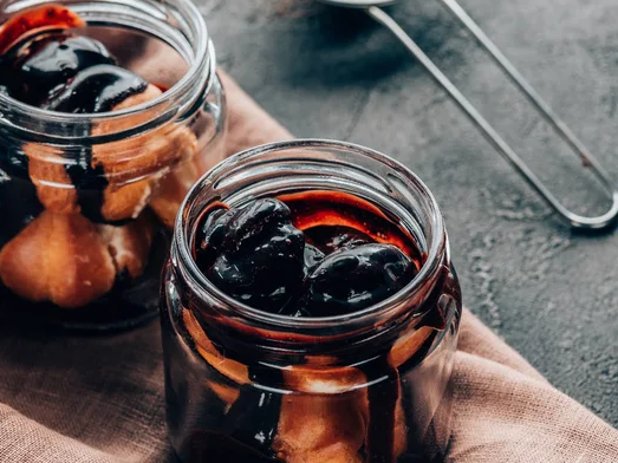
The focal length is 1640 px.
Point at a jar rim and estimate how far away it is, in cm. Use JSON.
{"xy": [326, 321], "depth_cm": 35.1}
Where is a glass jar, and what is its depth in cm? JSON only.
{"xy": [88, 167], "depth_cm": 40.4}
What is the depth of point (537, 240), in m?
0.485
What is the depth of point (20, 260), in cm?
41.7
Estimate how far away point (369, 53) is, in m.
0.546
